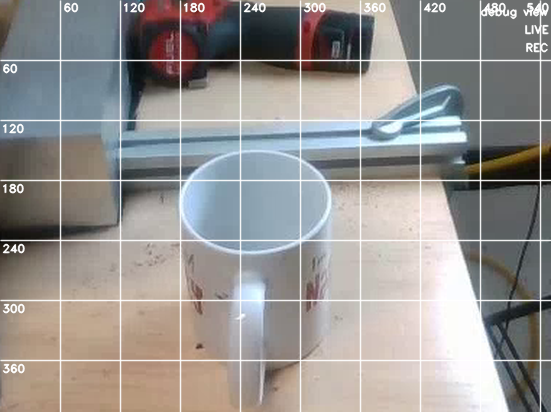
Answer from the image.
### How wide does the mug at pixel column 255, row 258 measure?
roughly 0.077 meters

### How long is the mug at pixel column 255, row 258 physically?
roughly 0.138 meters

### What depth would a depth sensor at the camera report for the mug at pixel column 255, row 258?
roughly 0.431 meters

